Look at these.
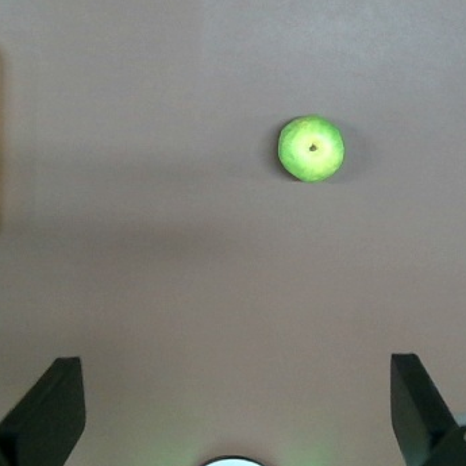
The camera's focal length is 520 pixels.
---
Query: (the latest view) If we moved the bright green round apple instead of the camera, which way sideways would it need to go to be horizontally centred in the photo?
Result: left
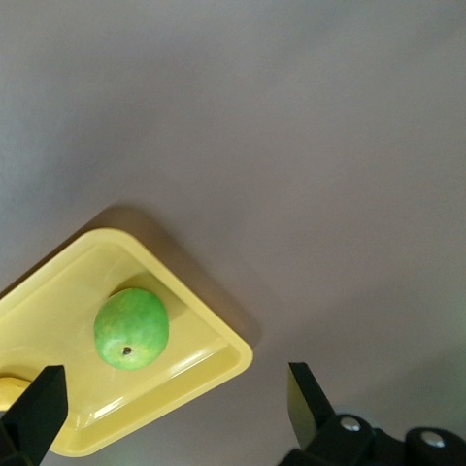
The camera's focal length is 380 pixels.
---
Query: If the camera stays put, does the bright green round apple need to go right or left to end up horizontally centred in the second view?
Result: right
